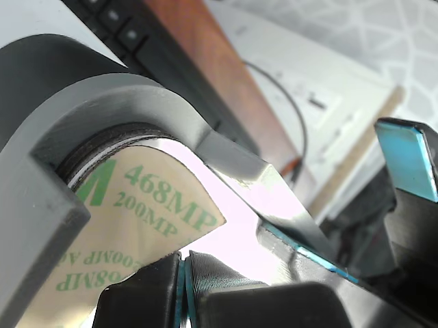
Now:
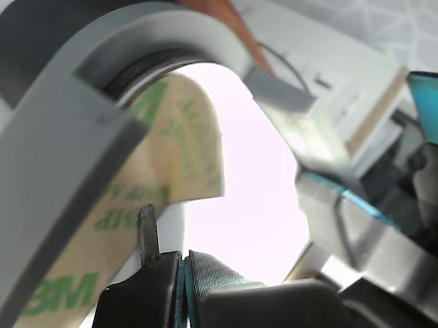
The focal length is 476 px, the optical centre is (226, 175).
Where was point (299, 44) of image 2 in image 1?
[293, 64]
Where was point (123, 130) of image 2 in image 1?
[67, 218]
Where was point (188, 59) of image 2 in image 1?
[138, 135]
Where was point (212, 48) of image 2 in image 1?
[163, 120]
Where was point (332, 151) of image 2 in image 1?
[290, 208]
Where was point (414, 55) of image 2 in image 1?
[410, 74]
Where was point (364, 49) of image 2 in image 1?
[359, 68]
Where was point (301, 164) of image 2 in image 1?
[261, 217]
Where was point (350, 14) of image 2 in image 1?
[346, 32]
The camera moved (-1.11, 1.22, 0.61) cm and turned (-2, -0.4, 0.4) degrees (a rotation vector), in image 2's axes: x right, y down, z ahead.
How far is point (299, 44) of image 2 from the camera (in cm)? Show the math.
Same point in image 1: (293, 64)
Lens distortion: too large to triangulate
Depth by eye ≈ 173.0 cm
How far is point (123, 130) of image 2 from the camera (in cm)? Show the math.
Same point in image 1: (67, 218)
Lens distortion: too large to triangulate
Depth by eye ≈ 7.3 cm
